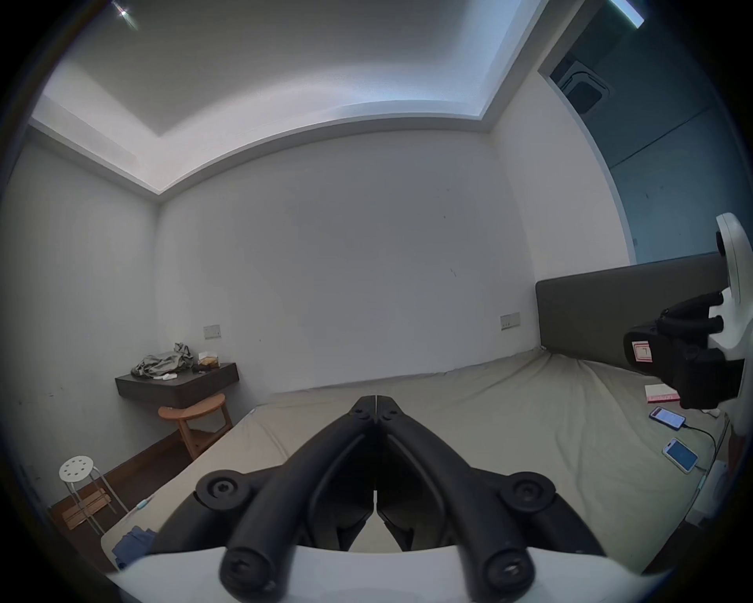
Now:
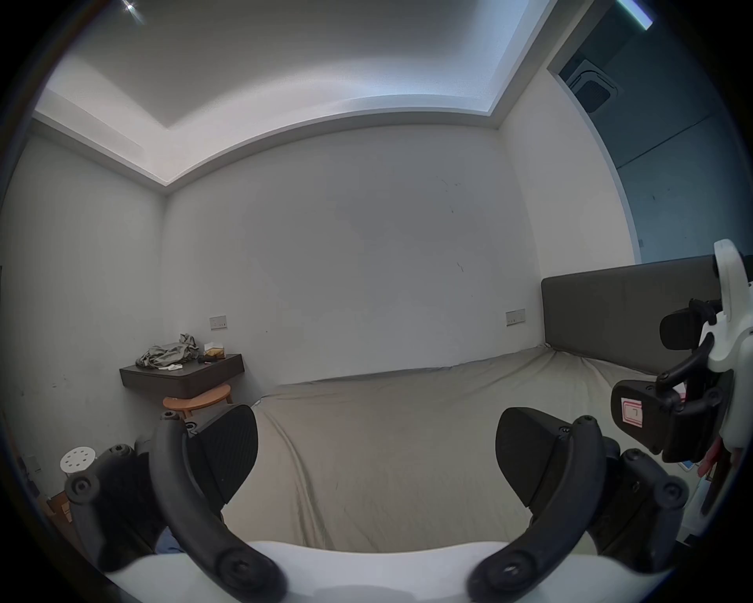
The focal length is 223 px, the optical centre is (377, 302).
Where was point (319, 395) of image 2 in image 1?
[314, 404]
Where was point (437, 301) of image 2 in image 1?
[431, 307]
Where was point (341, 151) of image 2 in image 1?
[332, 158]
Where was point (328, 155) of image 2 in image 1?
[320, 162]
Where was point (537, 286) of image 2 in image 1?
[531, 289]
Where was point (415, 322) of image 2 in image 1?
[409, 328]
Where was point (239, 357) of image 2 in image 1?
[233, 366]
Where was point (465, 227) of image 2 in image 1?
[458, 232]
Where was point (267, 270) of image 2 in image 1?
[260, 278]
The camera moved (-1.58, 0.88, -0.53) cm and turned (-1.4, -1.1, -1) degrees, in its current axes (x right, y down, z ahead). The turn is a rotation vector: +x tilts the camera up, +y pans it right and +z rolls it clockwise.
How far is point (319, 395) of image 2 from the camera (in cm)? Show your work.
Same point in image 1: (314, 404)
Lens distortion: too large to triangulate
Estimated depth ≈ 119.1 cm
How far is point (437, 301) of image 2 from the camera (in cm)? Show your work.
Same point in image 1: (431, 307)
Lens distortion: small
Without the rotation = (431, 307) rotated by (1.4, 1.1, 1) degrees = (435, 303)
Disparity in x = 435 - 437 = -2 px, too small to triangulate
Estimated depth ≈ 142.4 cm
